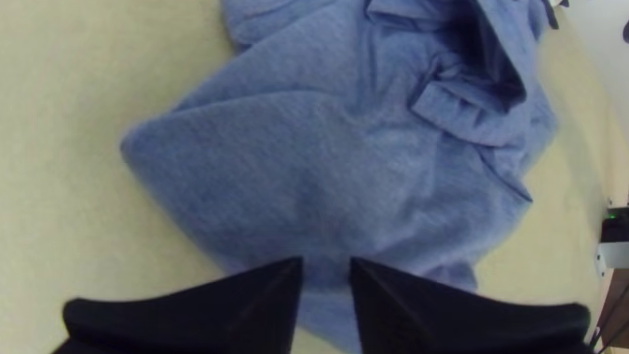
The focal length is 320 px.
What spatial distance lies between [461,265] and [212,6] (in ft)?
0.64

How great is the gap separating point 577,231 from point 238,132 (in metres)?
0.36

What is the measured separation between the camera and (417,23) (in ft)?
0.52

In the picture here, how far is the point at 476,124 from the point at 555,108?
0.720ft

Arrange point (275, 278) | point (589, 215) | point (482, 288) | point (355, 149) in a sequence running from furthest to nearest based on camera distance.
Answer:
1. point (589, 215)
2. point (482, 288)
3. point (355, 149)
4. point (275, 278)

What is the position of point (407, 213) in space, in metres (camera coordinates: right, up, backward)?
(0.041, -0.016, -0.138)

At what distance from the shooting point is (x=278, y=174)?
0.12 m

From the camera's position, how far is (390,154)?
0.14 meters

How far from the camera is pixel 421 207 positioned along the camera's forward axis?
142mm

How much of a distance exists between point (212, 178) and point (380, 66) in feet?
0.32

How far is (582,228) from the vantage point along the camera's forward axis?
0.28 meters

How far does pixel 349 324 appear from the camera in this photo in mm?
130

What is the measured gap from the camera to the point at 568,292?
0.25m

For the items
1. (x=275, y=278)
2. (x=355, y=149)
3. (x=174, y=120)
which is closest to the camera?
(x=275, y=278)

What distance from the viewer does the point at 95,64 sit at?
0.438 ft

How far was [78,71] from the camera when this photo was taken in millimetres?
130

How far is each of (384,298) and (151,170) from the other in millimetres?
96

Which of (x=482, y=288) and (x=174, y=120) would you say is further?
(x=482, y=288)

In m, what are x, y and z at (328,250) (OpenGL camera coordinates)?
(0.005, -0.028, -0.122)

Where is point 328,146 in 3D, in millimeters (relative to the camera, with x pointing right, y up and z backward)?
(5, 12, -126)

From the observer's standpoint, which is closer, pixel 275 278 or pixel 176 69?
pixel 275 278

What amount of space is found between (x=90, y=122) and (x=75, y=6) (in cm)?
7.8
